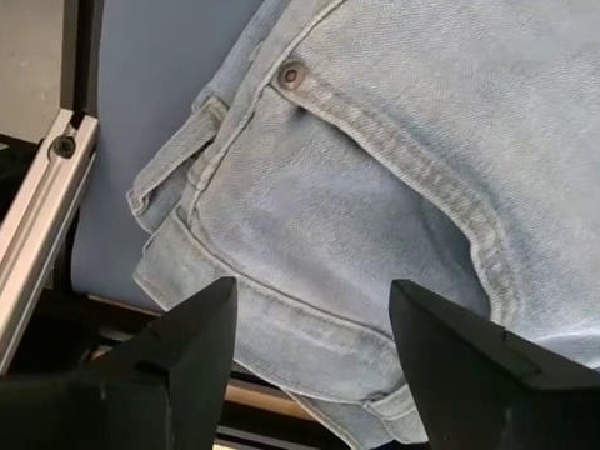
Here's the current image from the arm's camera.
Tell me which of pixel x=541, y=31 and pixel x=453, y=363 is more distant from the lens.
pixel x=541, y=31

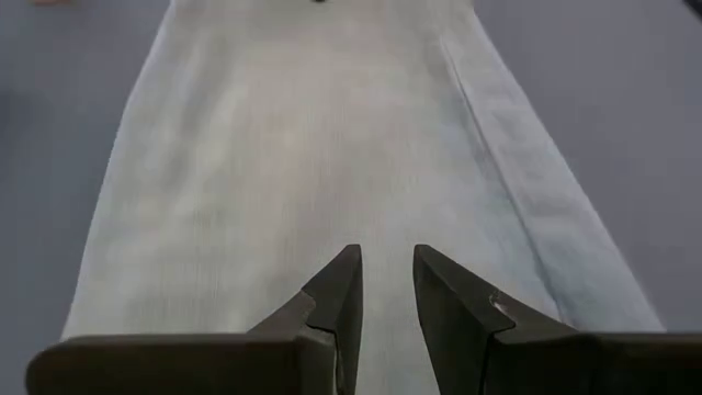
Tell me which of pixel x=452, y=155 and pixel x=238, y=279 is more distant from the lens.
pixel x=452, y=155

